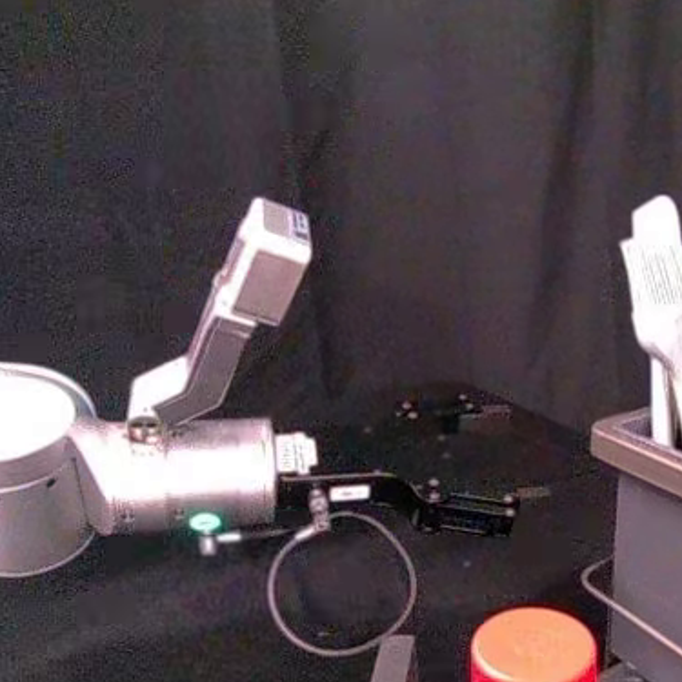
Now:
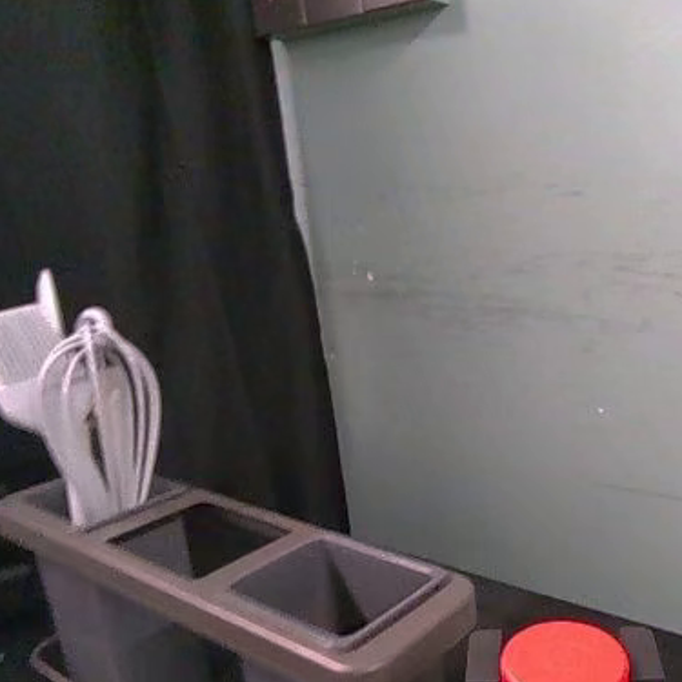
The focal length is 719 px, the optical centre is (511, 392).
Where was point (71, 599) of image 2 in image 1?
[660, 534]
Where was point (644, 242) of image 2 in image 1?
out of view
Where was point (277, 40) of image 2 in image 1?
out of view
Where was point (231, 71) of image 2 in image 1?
[663, 20]
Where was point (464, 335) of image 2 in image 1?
out of view
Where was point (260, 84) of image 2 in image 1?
out of view
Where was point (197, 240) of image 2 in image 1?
[600, 191]
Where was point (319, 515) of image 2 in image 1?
hidden
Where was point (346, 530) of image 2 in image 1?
out of view
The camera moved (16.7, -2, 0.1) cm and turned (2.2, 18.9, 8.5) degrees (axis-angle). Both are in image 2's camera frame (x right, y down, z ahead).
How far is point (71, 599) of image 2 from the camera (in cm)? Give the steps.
In image 1: (660, 534)
Lens distortion: small
Without the rotation = (660, 534) rotated by (-2.2, -18.9, -8.5) degrees = (443, 554)
Shift in x = 443 − 71 = 372 px
Pixels from centre = 443 − 511 = -68 px
Depth = (focal length × move right − pixels from centre × move ahead) ÷ shift = (719 × 16.7 − (-68) × 0.1) ÷ 372 = (12007.3 − (-6.8)) ÷ 372 = 12014.1 ÷ 372 = 32.3 cm
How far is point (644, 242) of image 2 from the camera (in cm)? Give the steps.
In image 1: out of view, so can't triangulate
Estimated depth ≈ 71.4 cm
